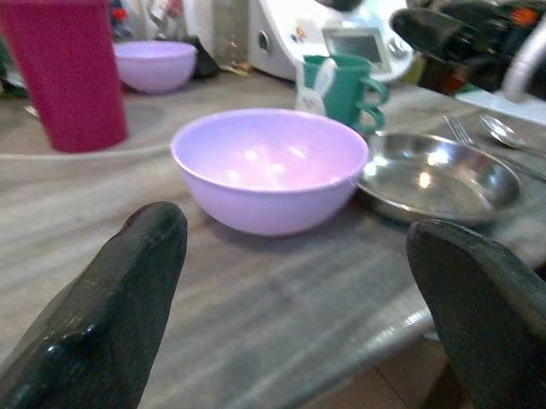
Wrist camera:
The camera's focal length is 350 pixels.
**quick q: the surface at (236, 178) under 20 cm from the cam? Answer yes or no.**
No.

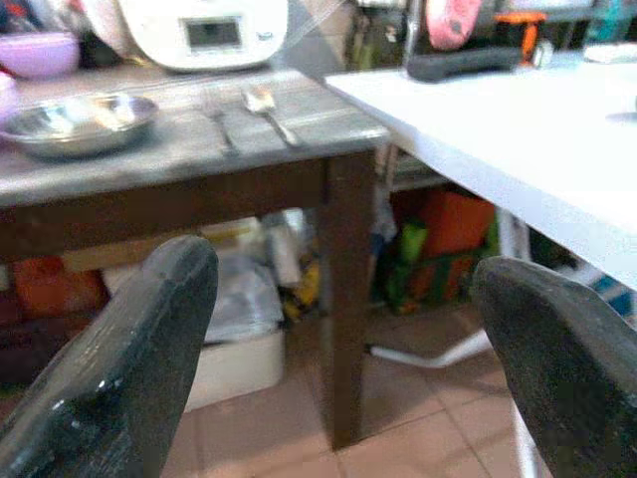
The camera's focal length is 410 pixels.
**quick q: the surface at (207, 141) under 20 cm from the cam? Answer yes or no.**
No.

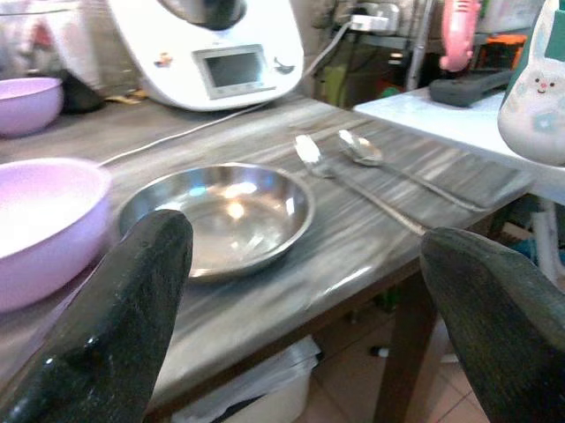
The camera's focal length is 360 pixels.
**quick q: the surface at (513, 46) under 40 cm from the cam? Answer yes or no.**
No.

